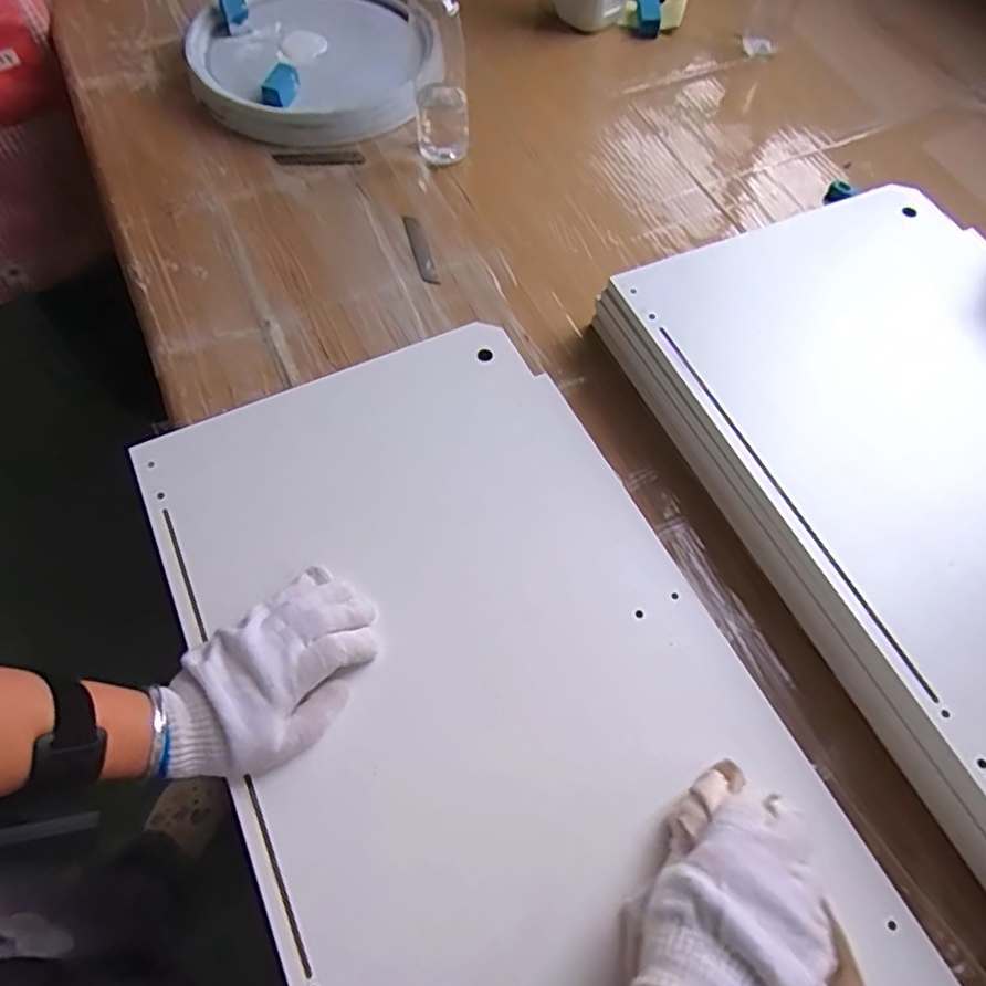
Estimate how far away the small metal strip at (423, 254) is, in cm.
70.4
